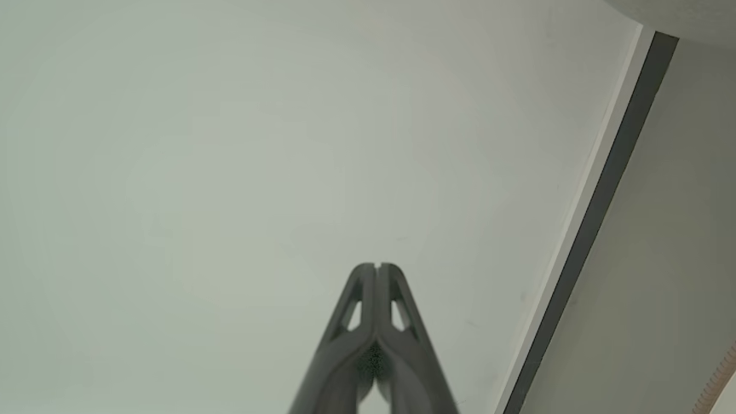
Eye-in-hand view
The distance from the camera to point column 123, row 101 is 64.0 centimeters.
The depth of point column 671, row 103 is 62.9 centimeters.
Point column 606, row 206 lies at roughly 74.6 centimeters from the camera.
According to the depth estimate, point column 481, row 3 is 60.1 centimeters from the camera.
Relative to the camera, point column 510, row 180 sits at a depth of 72.0 centimeters.
